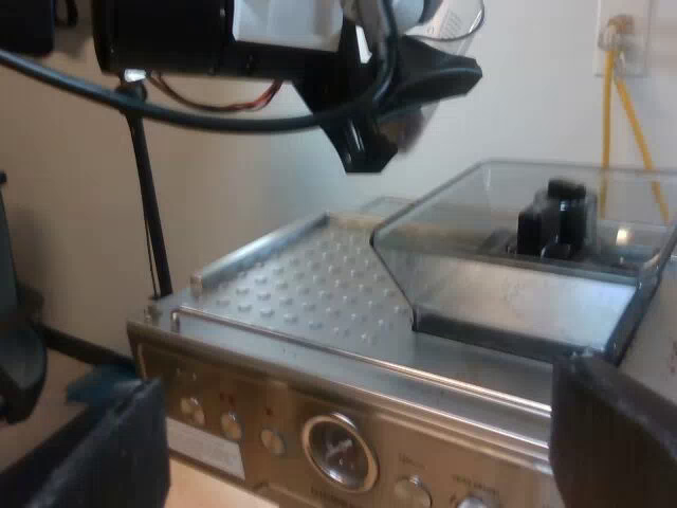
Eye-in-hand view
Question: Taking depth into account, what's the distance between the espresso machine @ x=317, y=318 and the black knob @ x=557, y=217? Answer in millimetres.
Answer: 147

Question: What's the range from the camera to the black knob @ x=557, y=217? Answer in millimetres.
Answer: 360

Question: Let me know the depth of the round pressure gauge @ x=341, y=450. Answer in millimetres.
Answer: 324

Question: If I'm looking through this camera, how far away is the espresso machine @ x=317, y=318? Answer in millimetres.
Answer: 377

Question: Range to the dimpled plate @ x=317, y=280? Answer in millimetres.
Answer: 431

